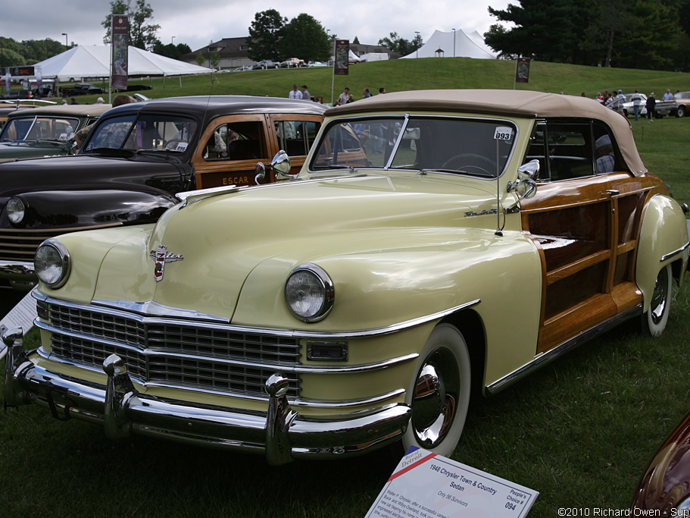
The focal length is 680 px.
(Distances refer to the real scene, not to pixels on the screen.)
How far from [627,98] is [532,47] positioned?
29.2 m

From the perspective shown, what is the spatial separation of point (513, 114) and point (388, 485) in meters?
2.39

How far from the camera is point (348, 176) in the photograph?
4.06 meters

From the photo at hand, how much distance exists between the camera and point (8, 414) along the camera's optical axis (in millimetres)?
3713

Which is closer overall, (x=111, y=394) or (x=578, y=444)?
(x=111, y=394)

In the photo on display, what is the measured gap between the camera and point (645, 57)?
216 ft

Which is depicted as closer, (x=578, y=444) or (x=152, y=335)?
(x=152, y=335)

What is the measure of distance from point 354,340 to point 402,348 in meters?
0.22

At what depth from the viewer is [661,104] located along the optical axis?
109ft

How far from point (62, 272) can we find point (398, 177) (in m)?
1.86

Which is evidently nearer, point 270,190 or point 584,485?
point 584,485

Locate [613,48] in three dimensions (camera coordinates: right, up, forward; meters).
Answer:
(26.21, 20.45, 65.72)

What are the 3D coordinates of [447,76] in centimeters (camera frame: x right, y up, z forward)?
(730, 1298, 4827)

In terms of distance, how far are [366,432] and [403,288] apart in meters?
0.56

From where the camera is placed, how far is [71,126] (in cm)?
921

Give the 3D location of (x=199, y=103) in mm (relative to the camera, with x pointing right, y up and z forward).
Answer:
(-1428, 1526, 6668)

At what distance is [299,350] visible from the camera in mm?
2527

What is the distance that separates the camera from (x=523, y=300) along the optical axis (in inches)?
129

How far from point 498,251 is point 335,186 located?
981 millimetres

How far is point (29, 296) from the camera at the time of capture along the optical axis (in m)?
3.60

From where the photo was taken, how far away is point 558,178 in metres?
4.10
